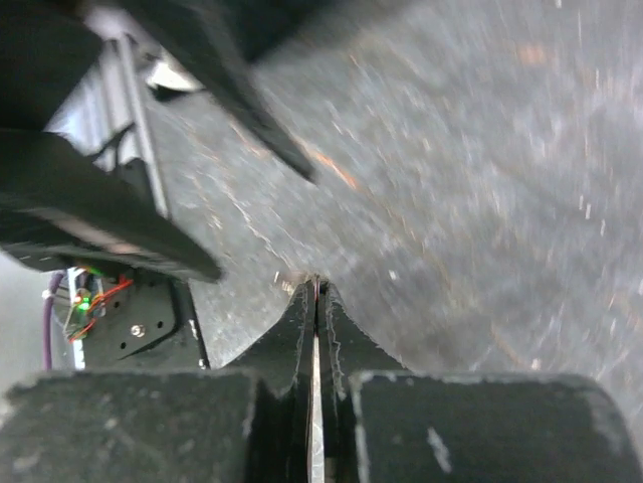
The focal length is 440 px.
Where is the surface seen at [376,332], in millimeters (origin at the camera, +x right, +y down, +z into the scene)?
(38, 63, 300)

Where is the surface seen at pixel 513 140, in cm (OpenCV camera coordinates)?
(13.8, -7.3, 31.1)

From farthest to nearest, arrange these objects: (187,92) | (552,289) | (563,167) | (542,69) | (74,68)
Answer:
(187,92)
(542,69)
(563,167)
(552,289)
(74,68)

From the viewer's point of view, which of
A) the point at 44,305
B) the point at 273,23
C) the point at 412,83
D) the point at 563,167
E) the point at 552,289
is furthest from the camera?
the point at 44,305

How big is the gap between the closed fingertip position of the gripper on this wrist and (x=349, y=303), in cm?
16.9

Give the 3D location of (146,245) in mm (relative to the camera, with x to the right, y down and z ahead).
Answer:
(-53, 1, 131)

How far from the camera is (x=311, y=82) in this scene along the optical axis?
0.403 meters

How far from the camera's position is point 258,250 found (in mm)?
361

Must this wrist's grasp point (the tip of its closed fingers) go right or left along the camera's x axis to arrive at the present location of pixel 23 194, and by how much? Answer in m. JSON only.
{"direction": "left", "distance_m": 0.070}

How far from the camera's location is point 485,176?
0.310 metres

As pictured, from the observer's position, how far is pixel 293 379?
0.231 ft

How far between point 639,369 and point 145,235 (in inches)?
10.38

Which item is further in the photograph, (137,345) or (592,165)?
(137,345)

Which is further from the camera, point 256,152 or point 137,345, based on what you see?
point 256,152

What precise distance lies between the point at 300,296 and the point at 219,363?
236 millimetres

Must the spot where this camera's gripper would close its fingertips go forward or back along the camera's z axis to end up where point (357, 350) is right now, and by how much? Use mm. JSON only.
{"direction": "back", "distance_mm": 62}

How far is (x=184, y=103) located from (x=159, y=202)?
11.7cm

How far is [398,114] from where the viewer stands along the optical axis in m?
0.355

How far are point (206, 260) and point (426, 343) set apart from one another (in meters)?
0.182

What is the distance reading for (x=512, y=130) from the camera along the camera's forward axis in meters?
0.314

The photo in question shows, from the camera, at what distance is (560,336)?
10.17 inches

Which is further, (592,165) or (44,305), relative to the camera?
(44,305)

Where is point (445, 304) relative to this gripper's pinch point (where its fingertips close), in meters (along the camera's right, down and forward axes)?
(0.084, 0.025, 0.140)

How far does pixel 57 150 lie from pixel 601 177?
0.991 feet

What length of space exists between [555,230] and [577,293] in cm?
4.2

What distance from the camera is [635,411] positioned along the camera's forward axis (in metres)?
0.233

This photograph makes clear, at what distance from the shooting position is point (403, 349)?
29.0 centimetres
